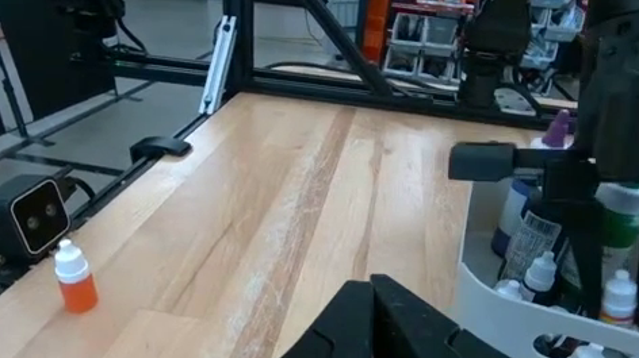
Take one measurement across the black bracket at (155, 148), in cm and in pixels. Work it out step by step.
Actual size ≈ 6.3 cm
Endpoints: (130, 151), (189, 144)
Size in pixels = √((189 − 130)² + (151 − 144)²) = 59 px
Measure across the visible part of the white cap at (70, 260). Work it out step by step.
Actual size ≈ 2.6 cm
Endpoints: (69, 240), (73, 283)
Size in pixels = √((73 − 69)² + (283 − 240)²) = 43 px
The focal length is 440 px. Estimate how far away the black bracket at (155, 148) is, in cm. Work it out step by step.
Depth = focal length × actual size ÷ size in pixels = 440 × 6.3 ÷ 59 = 47.0 cm
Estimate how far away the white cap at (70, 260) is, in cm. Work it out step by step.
Depth = focal length × actual size ÷ size in pixels = 440 × 2.6 ÷ 43 = 26.6 cm
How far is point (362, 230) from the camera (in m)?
0.382
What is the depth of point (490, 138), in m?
0.596
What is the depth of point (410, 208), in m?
0.420
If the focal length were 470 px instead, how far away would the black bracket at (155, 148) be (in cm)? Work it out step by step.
Depth = focal length × actual size ÷ size in pixels = 470 × 6.3 ÷ 59 = 50.2 cm
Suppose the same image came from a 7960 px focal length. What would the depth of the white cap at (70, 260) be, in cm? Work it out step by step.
Depth = focal length × actual size ÷ size in pixels = 7960 × 2.6 ÷ 43 = 481.3 cm
